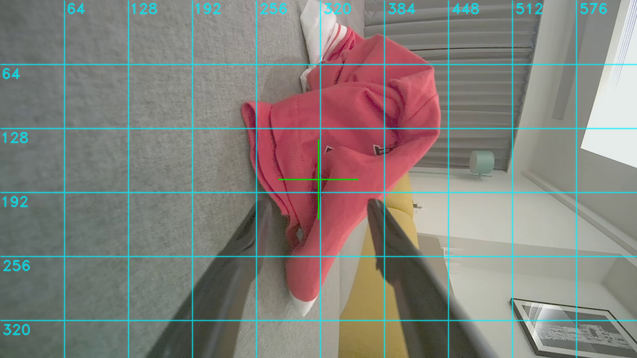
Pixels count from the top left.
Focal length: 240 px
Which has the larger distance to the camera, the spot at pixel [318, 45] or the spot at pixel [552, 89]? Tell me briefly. The spot at pixel [552, 89], I'd say.
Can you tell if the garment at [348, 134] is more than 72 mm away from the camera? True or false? True.
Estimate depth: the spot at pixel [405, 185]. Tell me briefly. I'd estimate 2103 mm.
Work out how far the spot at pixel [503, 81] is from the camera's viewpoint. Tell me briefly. 2971 mm.
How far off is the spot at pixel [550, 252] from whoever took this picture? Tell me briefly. 1736 mm or so.
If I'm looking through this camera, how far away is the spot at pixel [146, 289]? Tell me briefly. It's 97 mm away.
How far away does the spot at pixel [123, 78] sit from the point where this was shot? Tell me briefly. Somewhere near 83 mm.
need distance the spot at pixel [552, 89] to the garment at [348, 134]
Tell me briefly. Estimated: 4054 mm.
